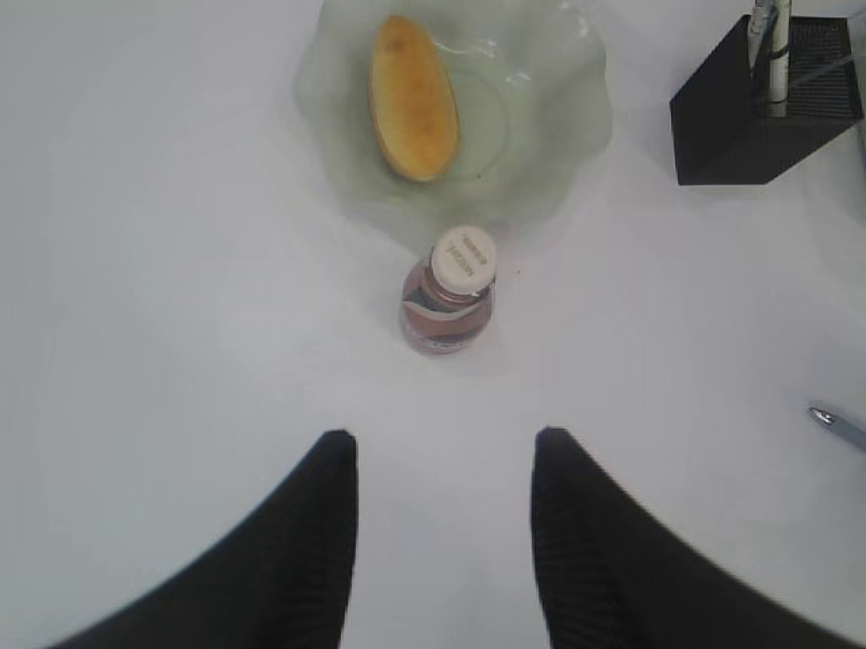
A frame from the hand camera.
Direction to move the pen holder @ (728, 142) so it's aligned with the gripper (right/left, image frame)? left
which way does the pen holder @ (728, 142) need to move to get to the bread? left or right? left
